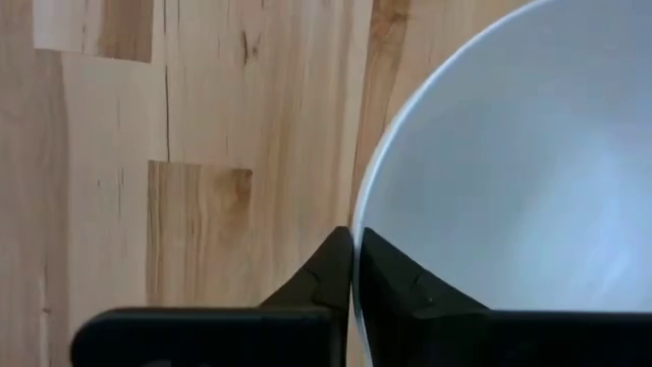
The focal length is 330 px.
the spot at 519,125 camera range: 12.3cm
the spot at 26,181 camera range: 14.1cm
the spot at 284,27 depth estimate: 14.2cm
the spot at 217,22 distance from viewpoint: 13.9cm
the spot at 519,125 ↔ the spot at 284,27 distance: 10.3cm
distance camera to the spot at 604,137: 13.0cm
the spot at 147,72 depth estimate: 13.9cm
